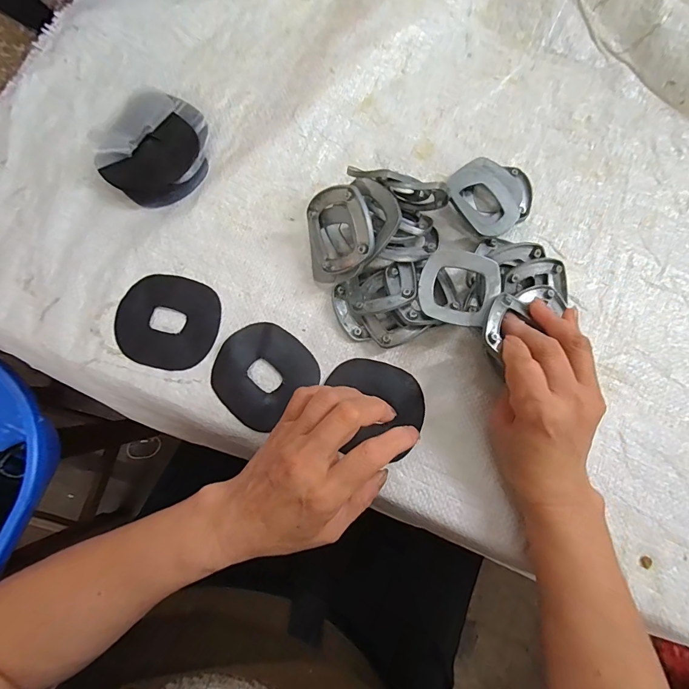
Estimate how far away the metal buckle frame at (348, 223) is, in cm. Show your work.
Edges: (338, 185), (338, 281)
Real size ≈ 7.4 cm
Apparent size = 281 - 185 = 96 px
Focal length ≈ 400 px
Distance = focal length * real size / apparent size = 400 * 7.4 / 96 = 30.8 cm
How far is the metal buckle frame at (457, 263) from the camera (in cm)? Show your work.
Edges: (417, 288), (501, 288)
Real size ≈ 6.3 cm
Apparent size = 501 - 417 = 84 px
Distance = focal length * real size / apparent size = 400 * 6.3 / 84 = 30.0 cm
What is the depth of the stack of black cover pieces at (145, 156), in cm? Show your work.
Edges: (151, 90), (151, 208)
Real size ≈ 10.2 cm
Apparent size = 208 - 90 = 118 px
Distance = focal length * real size / apparent size = 400 * 10.2 / 118 = 34.6 cm
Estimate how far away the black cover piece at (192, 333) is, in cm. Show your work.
Edges: (114, 322), (220, 322)
Real size ≈ 8.7 cm
Apparent size = 220 - 114 = 106 px
Distance = focal length * real size / apparent size = 400 * 8.7 / 106 = 32.8 cm
